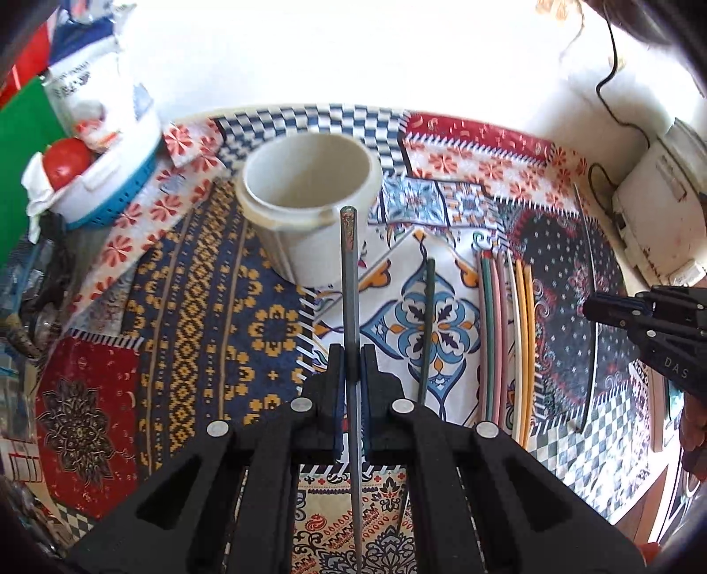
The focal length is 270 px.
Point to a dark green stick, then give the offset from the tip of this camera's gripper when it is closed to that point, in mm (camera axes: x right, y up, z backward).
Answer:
[427,331], offset (58, -3, -78)

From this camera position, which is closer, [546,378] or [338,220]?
[338,220]

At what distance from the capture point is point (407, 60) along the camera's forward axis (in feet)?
0.763

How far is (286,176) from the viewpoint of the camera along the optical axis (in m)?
0.178

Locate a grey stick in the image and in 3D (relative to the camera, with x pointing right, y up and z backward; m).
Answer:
(351,309), at (-0.001, -0.012, -0.125)

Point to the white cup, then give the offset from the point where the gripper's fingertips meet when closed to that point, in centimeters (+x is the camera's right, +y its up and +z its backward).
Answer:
[309, 199], offset (-3.2, 9.8, -6.3)

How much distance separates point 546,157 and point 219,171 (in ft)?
1.561

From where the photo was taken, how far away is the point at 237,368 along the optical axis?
0.614 feet

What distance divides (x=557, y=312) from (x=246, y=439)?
29.9cm

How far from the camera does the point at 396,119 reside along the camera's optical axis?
0.297 meters

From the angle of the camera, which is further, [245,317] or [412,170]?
[412,170]

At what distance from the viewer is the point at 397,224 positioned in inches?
10.05

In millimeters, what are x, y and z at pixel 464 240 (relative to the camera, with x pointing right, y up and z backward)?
(111, 44, -255)

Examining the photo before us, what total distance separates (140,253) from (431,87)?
1.257ft

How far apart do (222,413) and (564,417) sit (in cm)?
30.6

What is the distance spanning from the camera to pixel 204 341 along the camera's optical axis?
0.194 meters

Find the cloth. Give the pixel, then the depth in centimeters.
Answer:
(199,309), 20.5 centimeters

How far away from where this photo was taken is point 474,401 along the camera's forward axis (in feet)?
0.624

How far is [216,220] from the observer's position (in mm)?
246

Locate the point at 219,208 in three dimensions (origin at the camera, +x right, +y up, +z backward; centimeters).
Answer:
(-14.1, 8.0, -25.3)

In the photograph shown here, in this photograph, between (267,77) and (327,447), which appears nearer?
(327,447)
